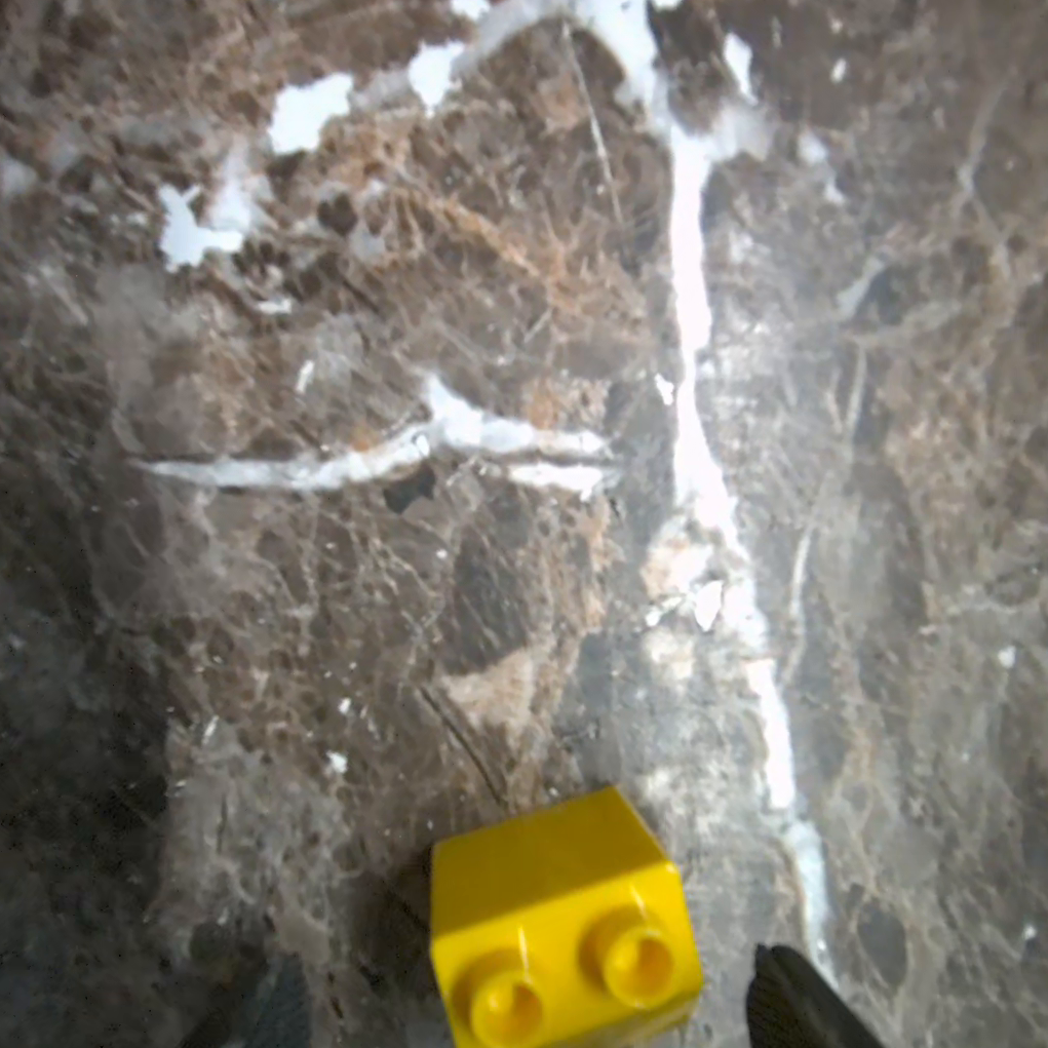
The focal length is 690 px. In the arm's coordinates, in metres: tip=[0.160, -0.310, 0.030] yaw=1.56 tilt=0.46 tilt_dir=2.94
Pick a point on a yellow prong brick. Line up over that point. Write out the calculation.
Yellow prong brick: at (566, 953)
Going straight down, the gripper lands at: (517, 976)
Offset right in the image ≈ 0.005 m
Offset up in the image ≈ 0.009 m
Image right, in the arm's axes = (cos(yaw), sin(yaw)) = (cos(1.56), sin(1.56)) = (0.011, 1.000)
Image up, in the arm's axes = (-sin(yaw), cos(yaw)) = (-1.000, 0.011)
Move = offset right * image right + offset up * image up = 0.005 * (0.011, 1.000) + 0.009 * (-1.000, 0.011) = (-0.009, 0.005) m
Target = tip + move = (0.160, -0.310) + (-0.009, 0.005) = (0.151, -0.305) m
Distance to move = sqrt((-0.009)^2 + 0.005^2) = 0.010 m
Lined up already (within 0.02 m)? 0.010 < 0.02, so yes
